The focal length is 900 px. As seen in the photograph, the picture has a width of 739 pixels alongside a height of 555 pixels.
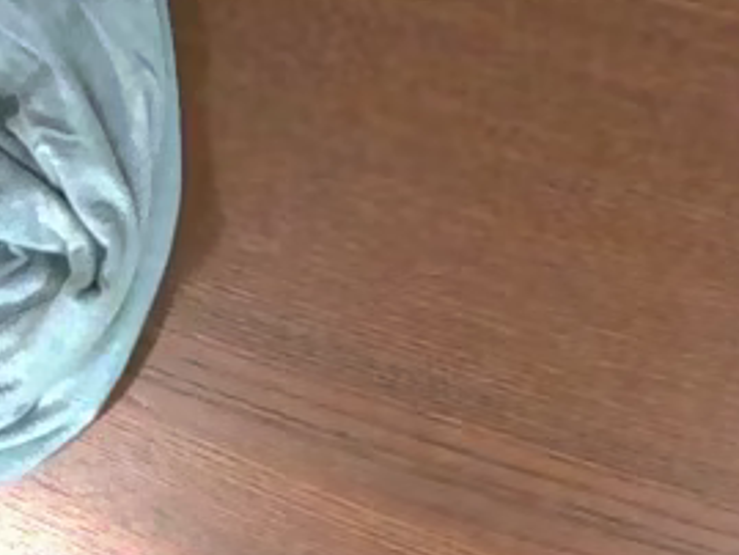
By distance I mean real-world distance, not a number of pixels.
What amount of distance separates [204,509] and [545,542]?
116 mm

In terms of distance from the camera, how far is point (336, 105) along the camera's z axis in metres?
0.28

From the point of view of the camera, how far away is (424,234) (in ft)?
0.92

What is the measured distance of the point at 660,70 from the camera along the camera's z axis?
0.26 m

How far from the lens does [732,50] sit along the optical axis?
0.817 ft

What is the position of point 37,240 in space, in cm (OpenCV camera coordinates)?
(-10.7, -1.2, 28.8)

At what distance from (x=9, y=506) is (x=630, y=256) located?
0.24m

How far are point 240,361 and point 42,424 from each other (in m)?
0.07

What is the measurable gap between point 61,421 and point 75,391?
13 millimetres

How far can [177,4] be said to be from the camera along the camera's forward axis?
29.4cm

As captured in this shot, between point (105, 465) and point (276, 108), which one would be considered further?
point (105, 465)

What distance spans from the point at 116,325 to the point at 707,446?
0.619 ft

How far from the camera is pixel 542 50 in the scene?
26.4 cm

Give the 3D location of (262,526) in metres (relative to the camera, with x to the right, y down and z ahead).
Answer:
(-0.037, 0.084, 0.308)

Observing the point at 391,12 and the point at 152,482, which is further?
the point at 152,482

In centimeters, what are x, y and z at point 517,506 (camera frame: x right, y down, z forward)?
(4.6, 7.2, 28.3)

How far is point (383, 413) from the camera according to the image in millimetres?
291

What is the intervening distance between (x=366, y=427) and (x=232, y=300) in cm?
6.1

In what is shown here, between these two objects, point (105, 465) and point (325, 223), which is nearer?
point (325, 223)

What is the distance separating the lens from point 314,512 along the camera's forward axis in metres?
0.30

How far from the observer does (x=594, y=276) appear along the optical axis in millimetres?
267
